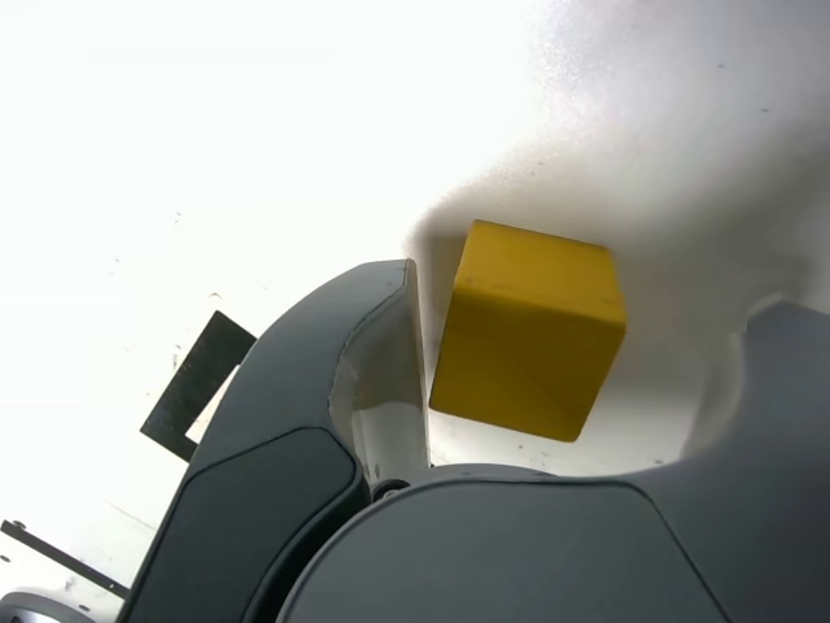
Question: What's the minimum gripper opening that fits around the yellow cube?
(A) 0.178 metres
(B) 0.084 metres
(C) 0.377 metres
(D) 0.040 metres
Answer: D

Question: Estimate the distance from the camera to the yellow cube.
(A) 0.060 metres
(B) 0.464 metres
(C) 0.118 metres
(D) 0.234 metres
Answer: C

